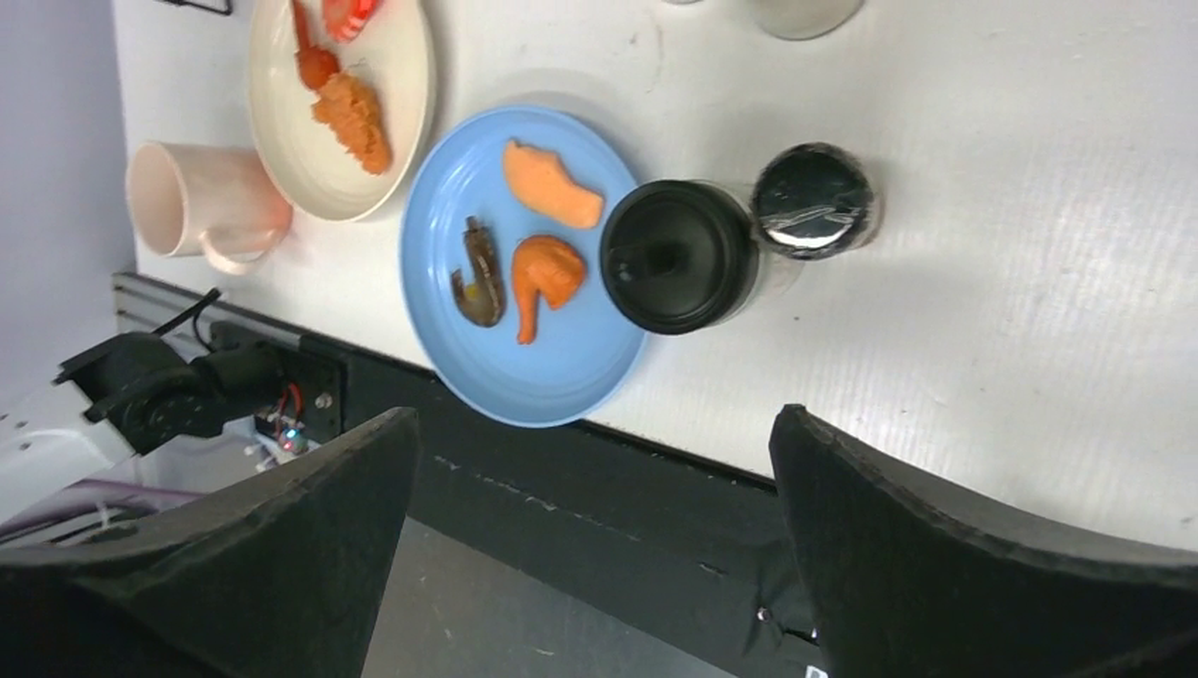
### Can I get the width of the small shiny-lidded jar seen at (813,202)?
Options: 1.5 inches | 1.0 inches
1.5 inches

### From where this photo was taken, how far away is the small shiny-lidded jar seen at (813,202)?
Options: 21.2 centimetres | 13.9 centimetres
21.2 centimetres

